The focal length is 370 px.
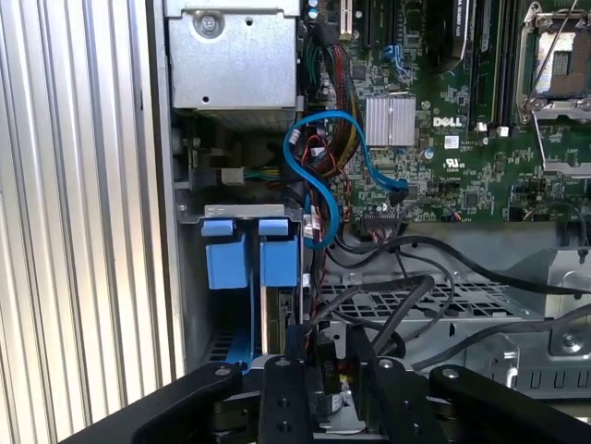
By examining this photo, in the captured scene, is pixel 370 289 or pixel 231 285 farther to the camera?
pixel 370 289

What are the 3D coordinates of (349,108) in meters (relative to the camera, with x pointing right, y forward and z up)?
(0.038, 0.255, 0.083)

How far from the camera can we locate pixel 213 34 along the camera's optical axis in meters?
0.179

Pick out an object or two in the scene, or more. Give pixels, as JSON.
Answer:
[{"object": "wire plug", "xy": [329, 375]}]

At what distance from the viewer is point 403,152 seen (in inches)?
13.08

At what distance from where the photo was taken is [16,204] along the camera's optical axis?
348mm

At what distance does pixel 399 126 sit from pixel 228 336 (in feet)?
0.762

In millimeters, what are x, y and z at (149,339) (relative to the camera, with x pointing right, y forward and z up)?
(-151, 377, -117)

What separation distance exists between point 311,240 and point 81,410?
0.319 meters

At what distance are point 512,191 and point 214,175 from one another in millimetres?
282

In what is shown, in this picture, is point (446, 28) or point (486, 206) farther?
point (486, 206)

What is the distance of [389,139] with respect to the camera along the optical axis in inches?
12.79

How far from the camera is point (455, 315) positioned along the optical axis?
0.281 meters

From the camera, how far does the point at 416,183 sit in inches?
13.30

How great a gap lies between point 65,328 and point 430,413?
0.395 meters

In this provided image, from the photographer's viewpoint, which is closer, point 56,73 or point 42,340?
point 56,73

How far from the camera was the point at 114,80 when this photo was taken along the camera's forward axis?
1.100 ft

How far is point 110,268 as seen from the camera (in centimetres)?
36.3
